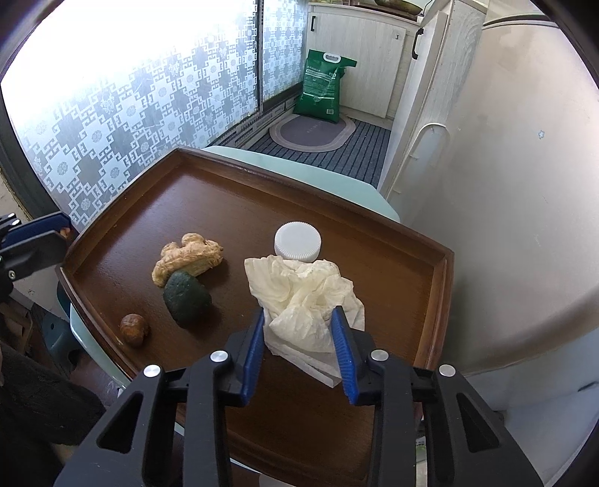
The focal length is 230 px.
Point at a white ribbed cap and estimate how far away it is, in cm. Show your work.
Location: (297, 245)
Edges: (275, 237), (321, 245)
Apparent size = √((321 - 275)² + (245 - 237)²) = 47 px
True size ≈ 3.1 cm
Distance = focal length · true size / apparent size = 230 · 3.1 / 47 = 15.2 cm
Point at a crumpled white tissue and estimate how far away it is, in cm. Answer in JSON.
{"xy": [307, 295], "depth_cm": 11.8}
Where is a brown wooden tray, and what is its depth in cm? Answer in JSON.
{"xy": [411, 259], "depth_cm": 15.8}
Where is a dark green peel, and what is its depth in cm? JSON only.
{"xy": [187, 295], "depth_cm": 10.7}
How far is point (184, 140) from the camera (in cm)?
60.5
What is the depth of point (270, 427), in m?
0.094
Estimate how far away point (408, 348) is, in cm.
12.3
